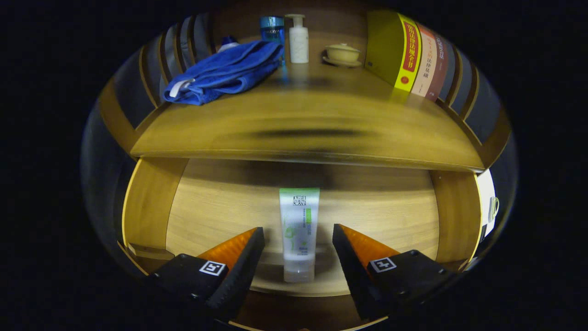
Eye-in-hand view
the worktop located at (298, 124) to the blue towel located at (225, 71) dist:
168 millimeters
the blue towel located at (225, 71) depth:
155 millimeters
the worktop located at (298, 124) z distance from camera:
129 millimeters
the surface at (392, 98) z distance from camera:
167 millimeters
